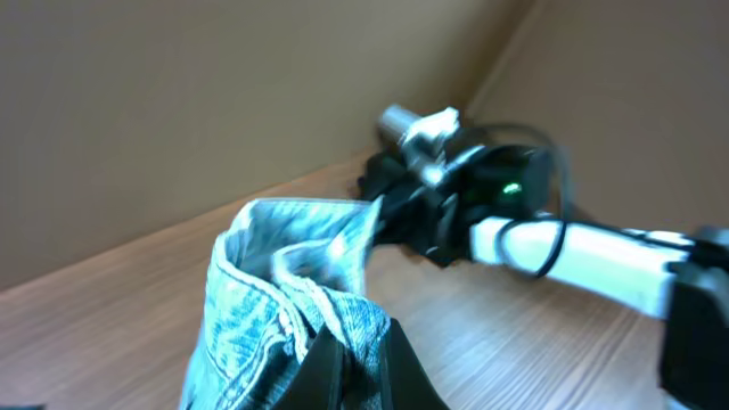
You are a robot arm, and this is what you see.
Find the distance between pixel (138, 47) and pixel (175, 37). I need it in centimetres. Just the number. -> 4.2
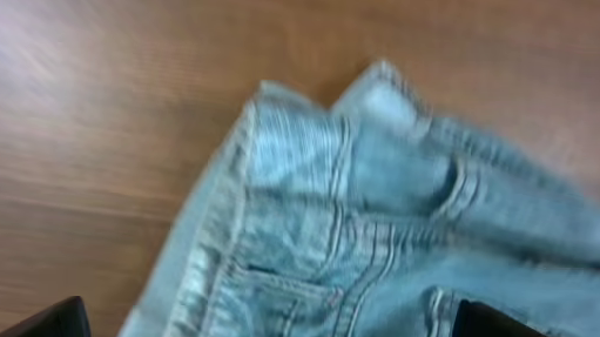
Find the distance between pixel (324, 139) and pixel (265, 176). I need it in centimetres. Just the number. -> 3.3
